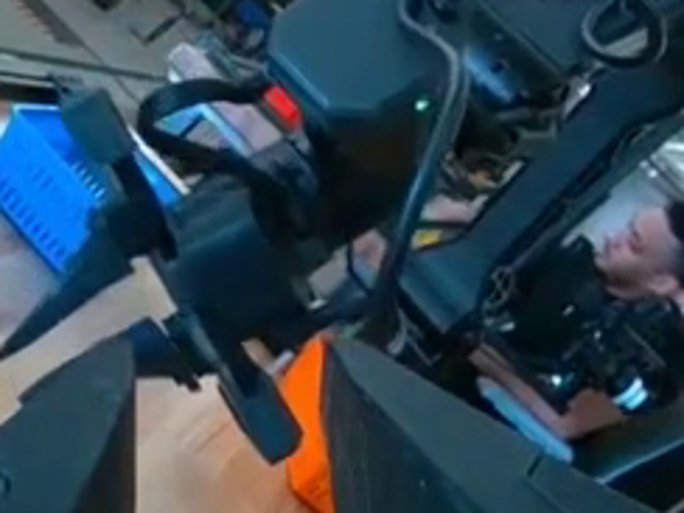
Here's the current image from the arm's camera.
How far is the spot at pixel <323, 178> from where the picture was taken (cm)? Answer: 39.3 centimetres
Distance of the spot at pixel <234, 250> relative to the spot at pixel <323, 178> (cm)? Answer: 5.6 centimetres
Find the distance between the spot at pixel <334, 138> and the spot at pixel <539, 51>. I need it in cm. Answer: 12.8 centimetres
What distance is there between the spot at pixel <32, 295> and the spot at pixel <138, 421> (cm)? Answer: 9.4 centimetres
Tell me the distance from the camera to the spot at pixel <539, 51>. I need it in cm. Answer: 43.5 centimetres
